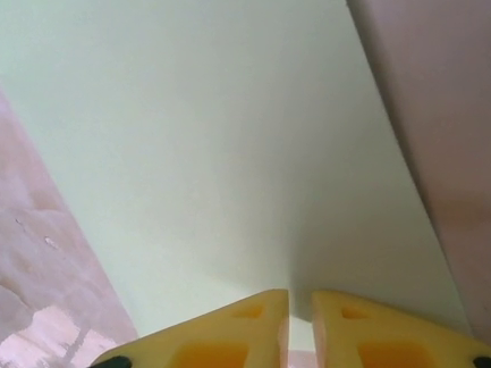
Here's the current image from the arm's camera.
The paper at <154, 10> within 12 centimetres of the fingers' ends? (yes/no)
Yes.
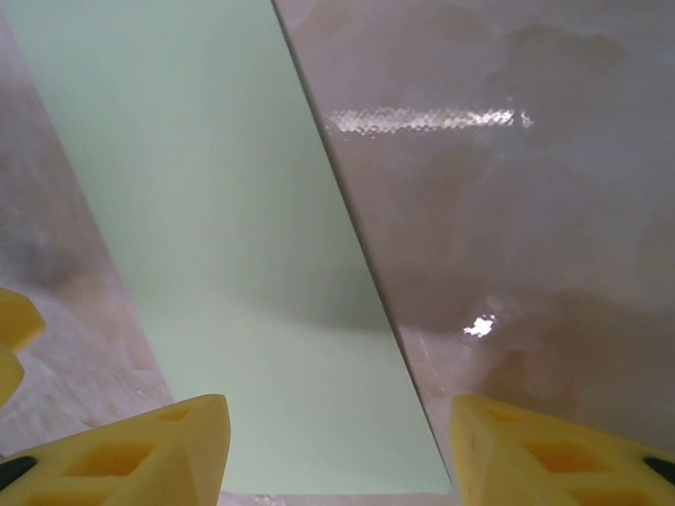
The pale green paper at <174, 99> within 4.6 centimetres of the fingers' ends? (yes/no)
No.
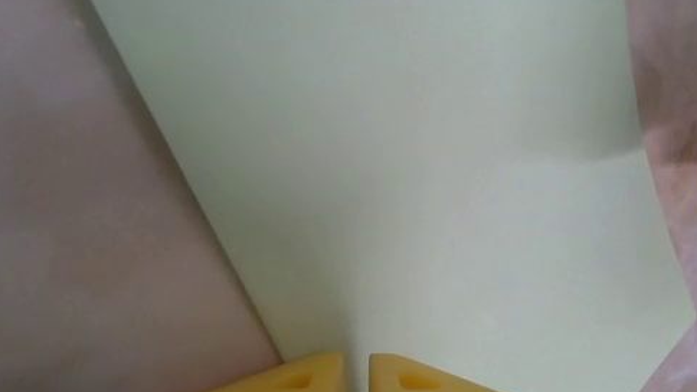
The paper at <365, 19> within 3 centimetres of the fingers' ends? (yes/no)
No.
